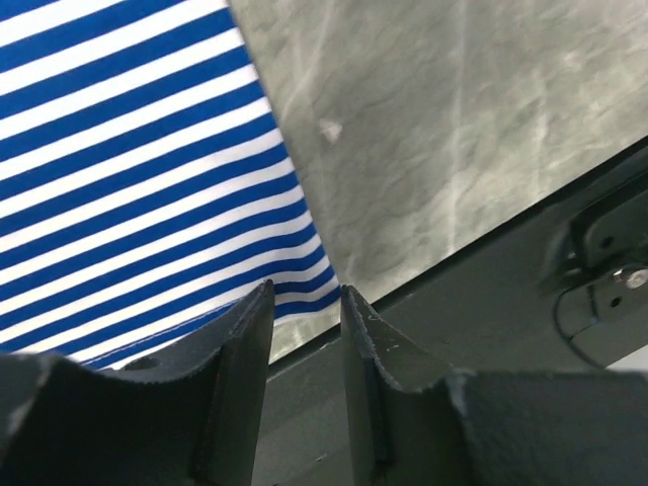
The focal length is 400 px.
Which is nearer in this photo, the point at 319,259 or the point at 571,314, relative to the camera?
the point at 319,259

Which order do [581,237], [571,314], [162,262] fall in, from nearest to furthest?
[162,262] < [581,237] < [571,314]

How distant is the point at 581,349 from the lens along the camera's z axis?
0.213 meters

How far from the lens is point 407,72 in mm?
127

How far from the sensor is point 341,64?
122mm

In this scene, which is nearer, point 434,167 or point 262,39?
point 262,39

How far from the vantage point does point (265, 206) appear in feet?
0.447

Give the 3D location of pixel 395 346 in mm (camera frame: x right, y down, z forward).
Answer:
(16, 22, 88)

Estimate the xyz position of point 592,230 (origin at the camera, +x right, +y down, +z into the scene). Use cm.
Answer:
(11.4, -0.6, 16.5)

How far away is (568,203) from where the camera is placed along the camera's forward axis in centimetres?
16.7

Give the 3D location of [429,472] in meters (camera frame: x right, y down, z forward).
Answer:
(0.012, 0.025, 0.044)

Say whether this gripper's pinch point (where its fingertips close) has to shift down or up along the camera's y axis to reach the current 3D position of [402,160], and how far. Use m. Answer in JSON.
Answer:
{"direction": "up", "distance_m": 0.048}

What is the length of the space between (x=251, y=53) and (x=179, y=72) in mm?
21

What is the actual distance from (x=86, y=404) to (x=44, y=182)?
102 mm

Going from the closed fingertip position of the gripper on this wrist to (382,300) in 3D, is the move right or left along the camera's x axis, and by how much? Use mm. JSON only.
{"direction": "right", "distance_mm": 31}

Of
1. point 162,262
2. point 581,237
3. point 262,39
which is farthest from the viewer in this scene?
point 581,237

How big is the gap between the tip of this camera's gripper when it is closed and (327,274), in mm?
12

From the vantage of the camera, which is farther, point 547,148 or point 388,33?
point 547,148

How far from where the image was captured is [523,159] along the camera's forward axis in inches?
6.02

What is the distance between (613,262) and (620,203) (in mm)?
30

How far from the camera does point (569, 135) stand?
0.153m

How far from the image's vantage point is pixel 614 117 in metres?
0.154

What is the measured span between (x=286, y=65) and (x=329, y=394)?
141 mm

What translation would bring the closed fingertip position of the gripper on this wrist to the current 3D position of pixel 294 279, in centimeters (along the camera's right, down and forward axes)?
(-0.5, -0.4, 0.3)

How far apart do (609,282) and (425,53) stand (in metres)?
0.140

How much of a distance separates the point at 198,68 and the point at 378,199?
0.074 meters

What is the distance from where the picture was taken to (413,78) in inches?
5.07
